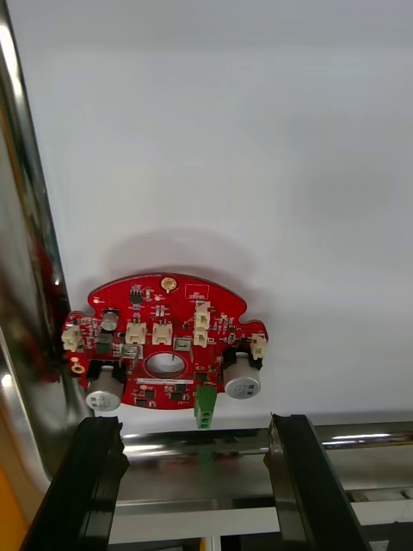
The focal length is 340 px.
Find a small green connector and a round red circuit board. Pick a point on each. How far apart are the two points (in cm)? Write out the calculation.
Small green connector: pixel (206, 399), depth ≈ 16.6 cm
Round red circuit board: pixel (195, 324), depth ≈ 14.2 cm
Gap across the image ≈ 4.1 cm
Depth gap = 16.6 - 14.2 = 2.4 cm
Straight-line distance = sqrt(gap across the image^2 + depth gap^2) = sqrt(4.1^2 + 2.4^2) = 4.8 cm
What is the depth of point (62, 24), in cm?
11.1
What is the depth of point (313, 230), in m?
0.144
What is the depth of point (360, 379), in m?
0.181
